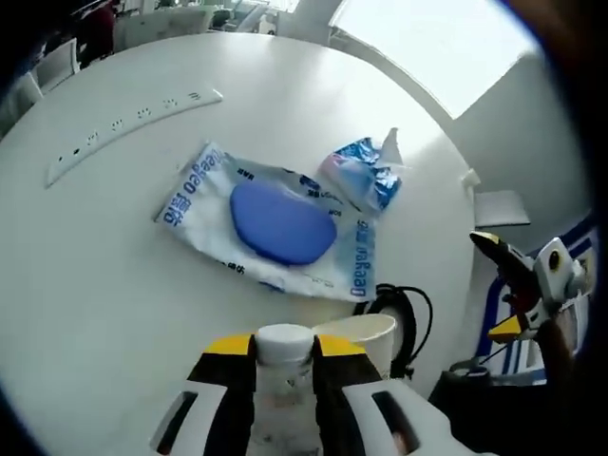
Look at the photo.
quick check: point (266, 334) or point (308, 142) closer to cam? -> point (266, 334)
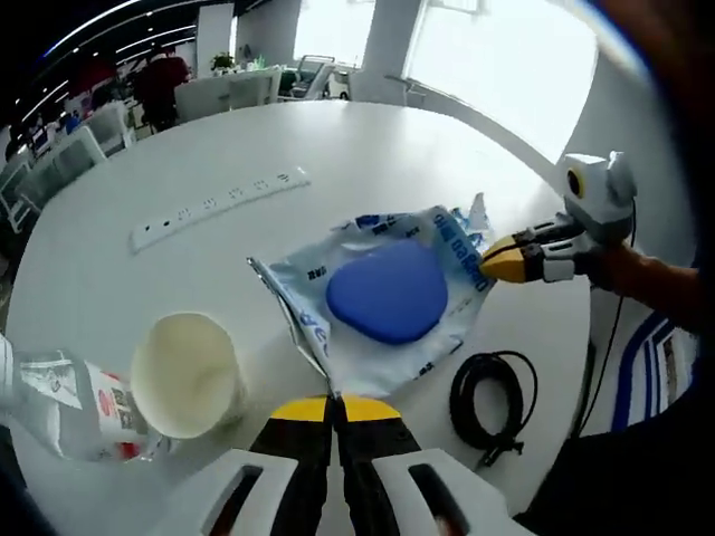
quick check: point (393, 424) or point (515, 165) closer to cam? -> point (393, 424)
